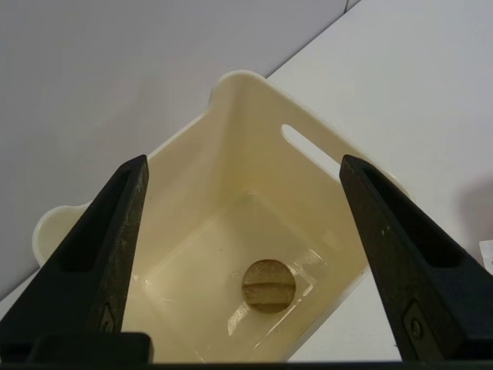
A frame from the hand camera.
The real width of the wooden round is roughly 4 centimeters.
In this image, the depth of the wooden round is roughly 25 centimeters.
